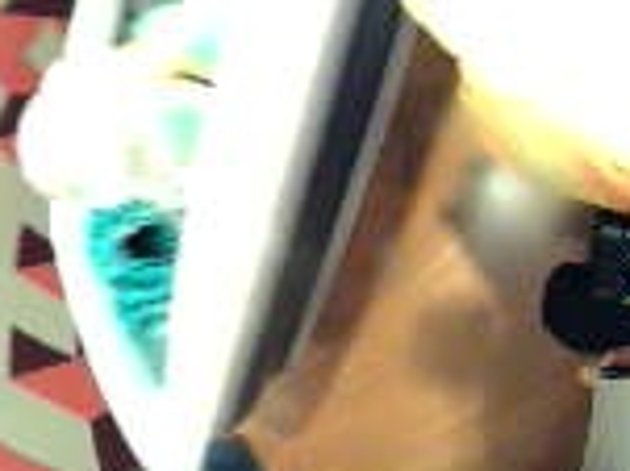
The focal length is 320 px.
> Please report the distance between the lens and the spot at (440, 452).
17.3 cm
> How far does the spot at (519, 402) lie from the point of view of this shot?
14.4 cm
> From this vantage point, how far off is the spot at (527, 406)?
14.1 cm
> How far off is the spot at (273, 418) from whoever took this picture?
26.4 cm
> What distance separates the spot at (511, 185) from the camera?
14.1 cm
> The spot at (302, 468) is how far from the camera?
24.7 cm
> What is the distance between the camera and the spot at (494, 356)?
15.2 cm
